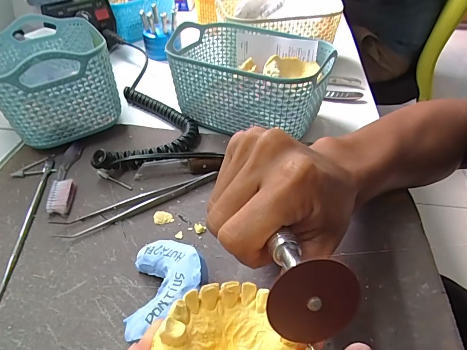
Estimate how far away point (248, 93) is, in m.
0.35
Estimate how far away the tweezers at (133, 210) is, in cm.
30.0
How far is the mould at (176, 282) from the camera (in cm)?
22.6
